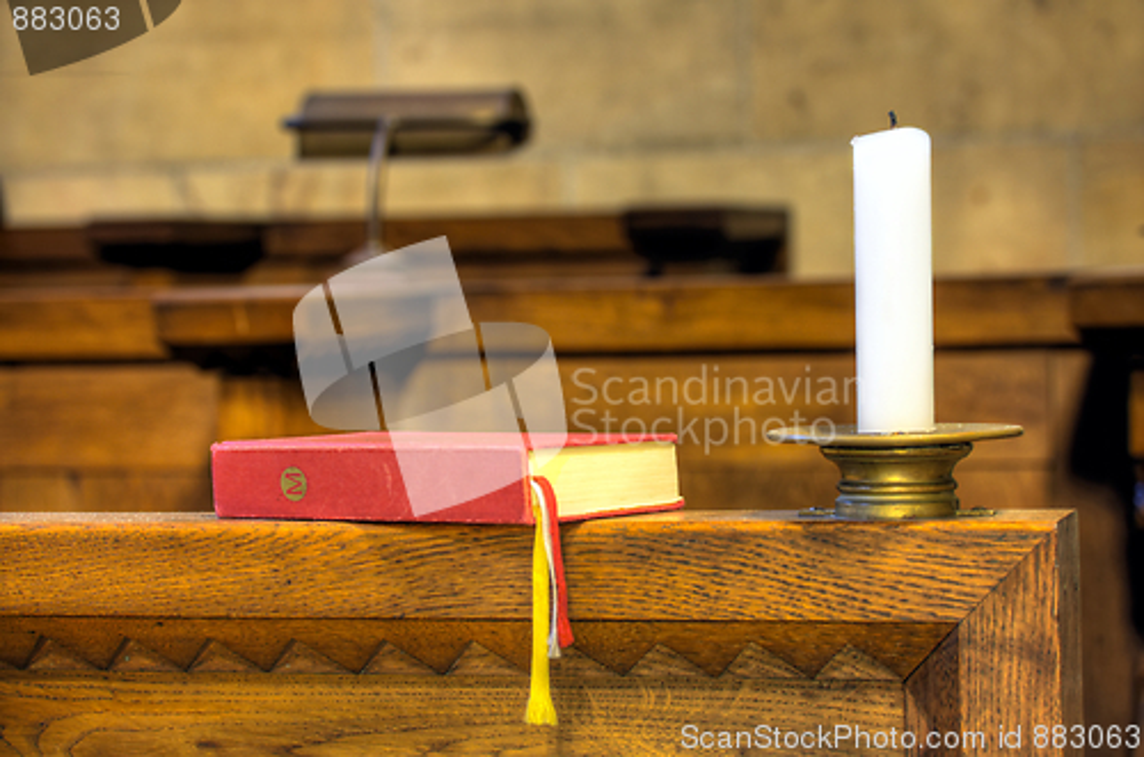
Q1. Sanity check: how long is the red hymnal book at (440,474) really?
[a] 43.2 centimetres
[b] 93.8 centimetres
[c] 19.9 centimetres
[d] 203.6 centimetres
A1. c

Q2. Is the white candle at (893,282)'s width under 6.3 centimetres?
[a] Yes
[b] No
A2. a

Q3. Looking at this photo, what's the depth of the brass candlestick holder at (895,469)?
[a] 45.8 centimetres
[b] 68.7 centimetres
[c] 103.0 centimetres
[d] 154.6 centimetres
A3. b

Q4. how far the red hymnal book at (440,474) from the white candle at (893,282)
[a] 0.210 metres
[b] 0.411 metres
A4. a

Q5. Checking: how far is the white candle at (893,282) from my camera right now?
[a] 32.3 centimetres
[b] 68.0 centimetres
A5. b

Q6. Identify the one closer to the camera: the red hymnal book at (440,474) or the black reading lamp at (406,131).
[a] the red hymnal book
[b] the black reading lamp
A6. a

